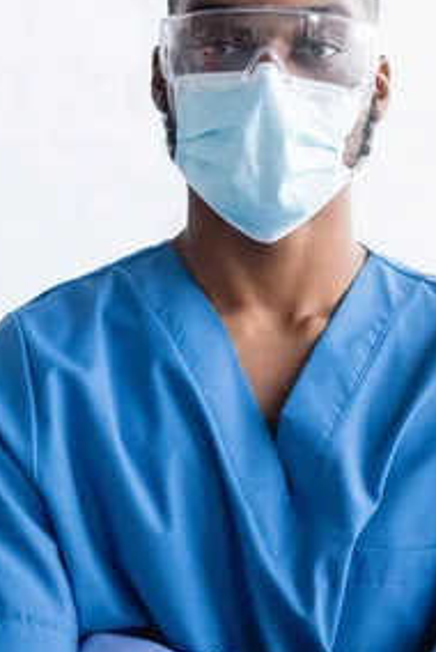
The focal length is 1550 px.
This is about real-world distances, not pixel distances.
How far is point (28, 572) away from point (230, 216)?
0.29m

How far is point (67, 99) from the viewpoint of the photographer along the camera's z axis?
270cm

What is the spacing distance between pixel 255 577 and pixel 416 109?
1883 mm

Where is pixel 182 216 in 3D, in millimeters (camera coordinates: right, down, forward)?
(-62, -191, 2736)

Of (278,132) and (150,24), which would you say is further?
(150,24)

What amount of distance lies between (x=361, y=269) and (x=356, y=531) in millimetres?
221

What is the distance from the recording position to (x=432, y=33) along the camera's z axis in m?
2.75

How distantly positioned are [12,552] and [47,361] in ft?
0.43

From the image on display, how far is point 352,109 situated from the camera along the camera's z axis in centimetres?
112

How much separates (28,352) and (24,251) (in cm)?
169

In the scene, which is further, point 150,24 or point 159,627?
point 150,24

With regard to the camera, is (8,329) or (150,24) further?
(150,24)

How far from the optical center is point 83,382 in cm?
104

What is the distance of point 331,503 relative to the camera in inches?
40.3

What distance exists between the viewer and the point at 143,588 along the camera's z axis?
101 cm

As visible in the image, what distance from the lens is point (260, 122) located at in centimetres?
107

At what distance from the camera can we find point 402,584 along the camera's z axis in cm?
102

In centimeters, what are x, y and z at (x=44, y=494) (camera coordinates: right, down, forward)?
(-11, 11, 101)

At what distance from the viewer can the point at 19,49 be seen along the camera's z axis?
8.82ft

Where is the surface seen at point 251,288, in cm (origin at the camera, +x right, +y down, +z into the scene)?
(2, -3, 111)

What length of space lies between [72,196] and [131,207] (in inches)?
4.1
